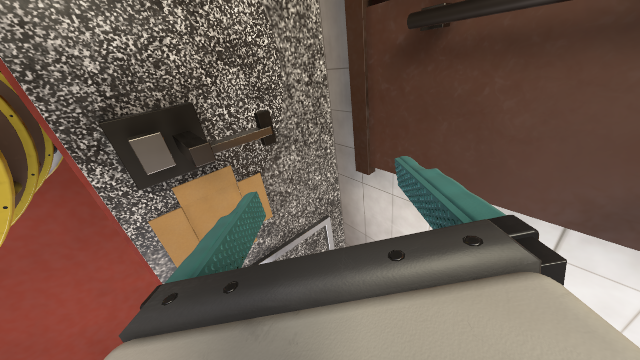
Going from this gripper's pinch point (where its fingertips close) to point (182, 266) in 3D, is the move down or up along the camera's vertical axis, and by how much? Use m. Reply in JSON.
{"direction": "down", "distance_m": 0.034}

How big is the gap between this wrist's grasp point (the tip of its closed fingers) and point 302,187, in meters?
0.717

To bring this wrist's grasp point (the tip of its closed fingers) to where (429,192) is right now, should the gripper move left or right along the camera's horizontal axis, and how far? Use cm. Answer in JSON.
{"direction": "right", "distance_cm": 5.0}

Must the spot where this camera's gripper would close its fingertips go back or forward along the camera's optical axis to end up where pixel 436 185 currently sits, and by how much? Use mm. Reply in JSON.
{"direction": "back", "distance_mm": 68}

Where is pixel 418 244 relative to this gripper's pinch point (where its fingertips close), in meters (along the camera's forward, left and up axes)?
(-0.119, -0.023, -0.012)

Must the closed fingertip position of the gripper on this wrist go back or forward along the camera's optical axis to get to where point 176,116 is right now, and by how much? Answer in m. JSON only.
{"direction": "forward", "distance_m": 0.353}

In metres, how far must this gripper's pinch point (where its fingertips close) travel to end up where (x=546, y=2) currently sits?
0.556

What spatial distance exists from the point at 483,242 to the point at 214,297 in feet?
0.253

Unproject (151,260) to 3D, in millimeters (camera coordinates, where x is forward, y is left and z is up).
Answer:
(623, 456, -218)

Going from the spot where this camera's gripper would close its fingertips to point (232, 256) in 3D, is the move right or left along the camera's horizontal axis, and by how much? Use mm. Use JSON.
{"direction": "left", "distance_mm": 55}

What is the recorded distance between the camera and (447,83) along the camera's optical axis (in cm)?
67.1

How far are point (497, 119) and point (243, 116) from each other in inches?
27.50

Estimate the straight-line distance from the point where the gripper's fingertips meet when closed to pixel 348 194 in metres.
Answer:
1.300

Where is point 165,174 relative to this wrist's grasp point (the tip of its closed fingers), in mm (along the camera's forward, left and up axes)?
(373, 380, 20)

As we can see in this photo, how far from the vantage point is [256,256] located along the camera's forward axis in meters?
0.852

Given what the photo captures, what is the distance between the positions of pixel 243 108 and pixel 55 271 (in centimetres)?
141.9

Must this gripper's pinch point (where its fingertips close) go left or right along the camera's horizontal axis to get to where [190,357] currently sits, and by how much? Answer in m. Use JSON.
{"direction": "left", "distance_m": 0.034}

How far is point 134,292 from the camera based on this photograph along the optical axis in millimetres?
1452

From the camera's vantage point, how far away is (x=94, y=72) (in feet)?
1.491

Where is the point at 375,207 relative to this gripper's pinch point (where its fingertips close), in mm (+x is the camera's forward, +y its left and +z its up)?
(1137, -313, -151)
